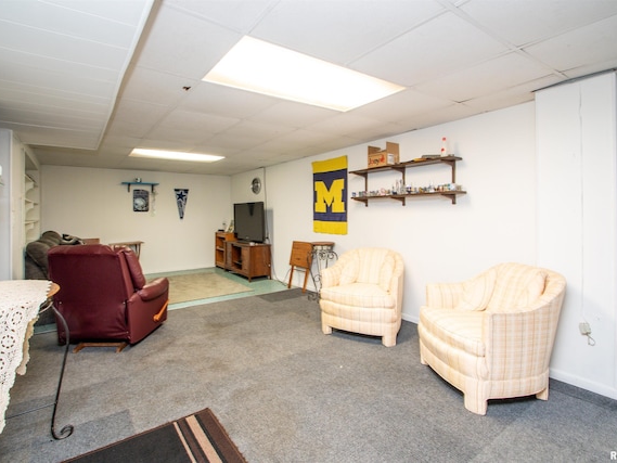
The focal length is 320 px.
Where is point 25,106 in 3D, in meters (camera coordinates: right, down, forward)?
(-2.33, -1.02, 2.57)

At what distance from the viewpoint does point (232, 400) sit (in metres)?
2.27

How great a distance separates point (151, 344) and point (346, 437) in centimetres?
228

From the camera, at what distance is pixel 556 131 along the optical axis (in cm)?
258

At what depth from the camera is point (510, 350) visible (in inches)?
85.0

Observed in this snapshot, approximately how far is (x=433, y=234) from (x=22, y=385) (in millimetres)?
4044

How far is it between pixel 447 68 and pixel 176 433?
2.95 metres

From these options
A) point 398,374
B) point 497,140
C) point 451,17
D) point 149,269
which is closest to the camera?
point 451,17

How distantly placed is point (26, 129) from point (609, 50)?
4908 mm

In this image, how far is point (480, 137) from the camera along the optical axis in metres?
3.27

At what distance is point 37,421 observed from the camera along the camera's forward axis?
2027 mm

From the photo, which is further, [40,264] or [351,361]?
[40,264]

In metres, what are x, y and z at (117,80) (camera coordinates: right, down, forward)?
(-1.28, -1.01, 2.12)

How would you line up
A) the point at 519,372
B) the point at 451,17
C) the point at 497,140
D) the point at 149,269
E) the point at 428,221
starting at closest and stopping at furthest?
1. the point at 451,17
2. the point at 519,372
3. the point at 497,140
4. the point at 428,221
5. the point at 149,269

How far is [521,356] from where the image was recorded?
218 cm

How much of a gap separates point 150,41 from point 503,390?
3096 millimetres

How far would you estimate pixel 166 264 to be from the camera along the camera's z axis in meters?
7.18

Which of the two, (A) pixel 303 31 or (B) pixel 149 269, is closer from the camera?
(A) pixel 303 31

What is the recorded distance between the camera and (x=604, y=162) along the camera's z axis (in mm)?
2357

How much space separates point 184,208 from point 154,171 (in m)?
1.02

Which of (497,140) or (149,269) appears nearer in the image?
(497,140)

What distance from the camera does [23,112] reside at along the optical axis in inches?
106

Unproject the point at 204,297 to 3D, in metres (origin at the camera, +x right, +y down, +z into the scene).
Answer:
(-1.65, 1.05, 5.03)
